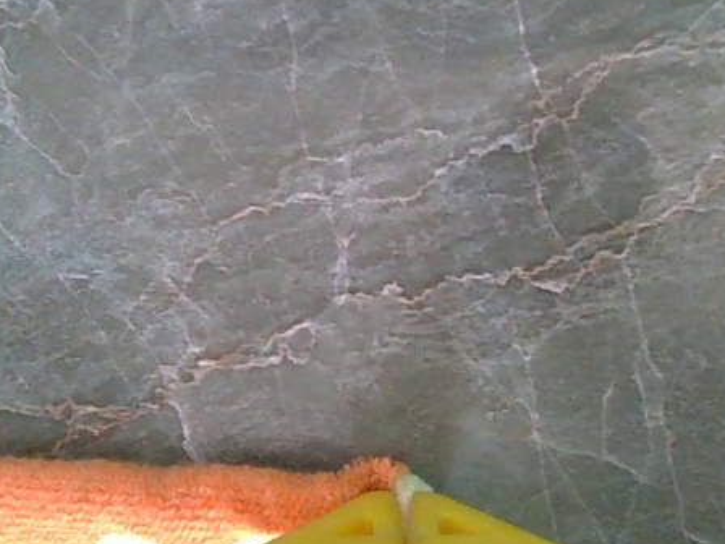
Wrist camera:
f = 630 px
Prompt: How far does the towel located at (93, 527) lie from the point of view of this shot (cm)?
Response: Roughly 10 centimeters.

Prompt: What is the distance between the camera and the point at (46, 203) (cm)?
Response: I'd estimate 10 centimeters.

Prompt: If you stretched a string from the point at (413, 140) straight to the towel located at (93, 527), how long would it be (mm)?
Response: Around 78 millimeters, point to point.

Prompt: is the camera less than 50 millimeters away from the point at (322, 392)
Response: no

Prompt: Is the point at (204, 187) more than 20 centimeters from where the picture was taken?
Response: no

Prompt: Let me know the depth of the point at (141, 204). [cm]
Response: Looks like 10 centimeters.

